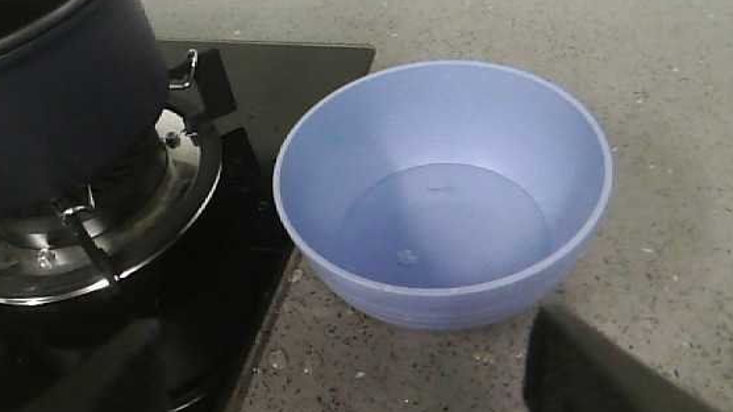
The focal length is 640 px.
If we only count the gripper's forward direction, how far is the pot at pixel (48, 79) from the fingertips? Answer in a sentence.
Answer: The remaining forward travel before the fingers are even with the pot at pixel (48, 79) is 182 mm.
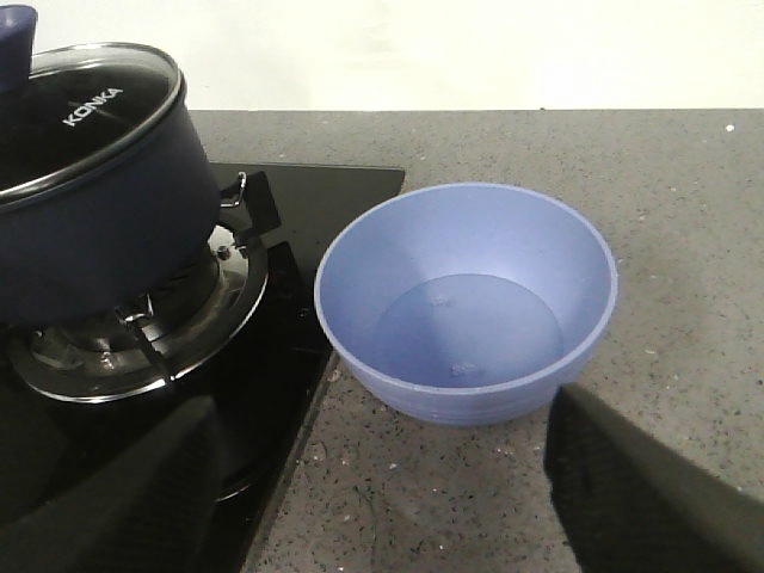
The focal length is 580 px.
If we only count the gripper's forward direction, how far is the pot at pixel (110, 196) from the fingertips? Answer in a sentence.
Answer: The remaining forward travel before the fingers are even with the pot at pixel (110, 196) is 181 mm.
